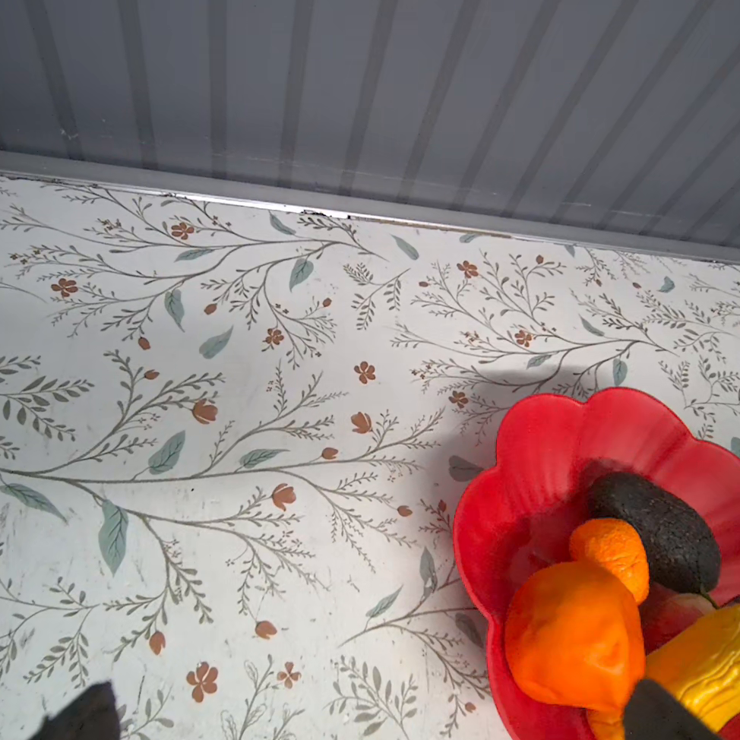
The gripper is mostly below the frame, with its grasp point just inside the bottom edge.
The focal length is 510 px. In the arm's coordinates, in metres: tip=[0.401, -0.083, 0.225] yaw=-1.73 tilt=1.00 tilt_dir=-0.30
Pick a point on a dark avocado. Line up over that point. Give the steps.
Dark avocado: pixel (681, 545)
Going straight down, the gripper lands at: (277, 724)
Offset right in the image ≈ 0.244 m
Offset up in the image ≈ 0.092 m
Image right, in the arm's axes = (cos(yaw), sin(yaw)) = (cos(-1.73), sin(-1.73)) = (-0.159, -0.987)
Image up, in the arm's axes = (-sin(yaw), cos(yaw)) = (0.987, -0.159)
Move = offset right × image right + offset up × image up = 0.244 × (-0.159, -0.987) + 0.092 × (0.987, -0.159) = (0.052, -0.255) m
New position = tip + move = (0.401, -0.083) + (0.052, -0.255) = (0.453, -0.338) m
Distance to move = √(0.052² + (-0.255)²) = 0.260 m
Lined up already (within 0.02 m)? 0.260 ≥ 0.02, so no
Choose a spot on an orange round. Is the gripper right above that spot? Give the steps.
Orange round: pixel (605, 539)
Going straight down, the gripper lands at: (277, 724)
Offset right in the image ≈ 0.189 m
Offset up in the image ≈ 0.092 m
Image right, in the arm's axes = (cos(yaw), sin(yaw)) = (cos(-1.73), sin(-1.73)) = (-0.159, -0.987)
Image up, in the arm's axes = (-sin(yaw), cos(yaw)) = (0.987, -0.159)
Move = offset right × image right + offset up × image up = 0.189 × (-0.159, -0.987) + 0.092 × (0.987, -0.159) = (0.061, -0.201) m
New position = tip + move = (0.401, -0.083) + (0.061, -0.201) = (0.462, -0.284) m
Distance to move = √(0.061² + (-0.201)²) = 0.210 m
Lined up (within 0.02 m)? 0.210 ≥ 0.02, so no
